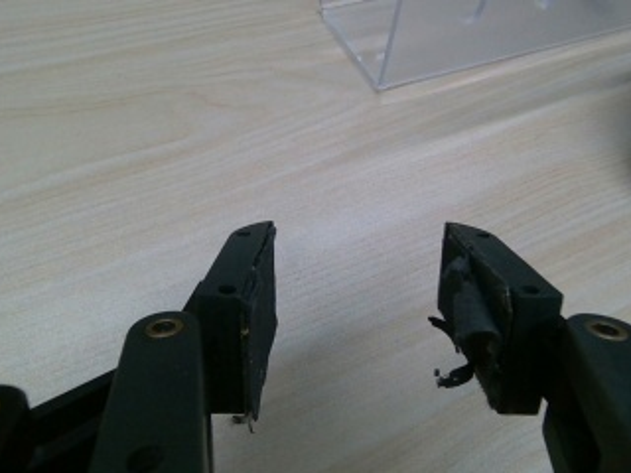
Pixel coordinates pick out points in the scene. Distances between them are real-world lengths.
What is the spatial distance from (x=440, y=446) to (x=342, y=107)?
5.46 inches

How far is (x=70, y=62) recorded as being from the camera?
195 mm

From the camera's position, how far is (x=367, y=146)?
180 mm

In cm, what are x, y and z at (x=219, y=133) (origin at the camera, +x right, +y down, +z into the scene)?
(-4.0, -4.3, 17.8)

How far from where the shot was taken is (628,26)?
23.5 cm

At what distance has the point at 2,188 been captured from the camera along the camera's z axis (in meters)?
0.158

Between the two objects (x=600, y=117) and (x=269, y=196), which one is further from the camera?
(x=600, y=117)

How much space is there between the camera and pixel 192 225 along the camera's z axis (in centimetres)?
15.5

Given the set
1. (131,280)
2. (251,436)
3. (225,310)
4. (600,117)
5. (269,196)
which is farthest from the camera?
(600,117)

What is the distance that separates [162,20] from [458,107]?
151mm

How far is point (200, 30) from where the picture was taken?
212 millimetres

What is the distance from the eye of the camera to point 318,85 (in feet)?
0.645

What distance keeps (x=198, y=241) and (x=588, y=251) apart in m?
0.146

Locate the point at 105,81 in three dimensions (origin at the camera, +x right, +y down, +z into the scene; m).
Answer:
(-0.093, -0.068, 0.190)

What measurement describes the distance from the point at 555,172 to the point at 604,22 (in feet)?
0.383

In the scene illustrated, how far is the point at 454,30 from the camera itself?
19.6 centimetres

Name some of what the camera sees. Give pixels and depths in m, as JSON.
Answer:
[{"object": "rack", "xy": [456, 34], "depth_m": 0.197}]

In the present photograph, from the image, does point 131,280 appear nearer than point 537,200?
Yes
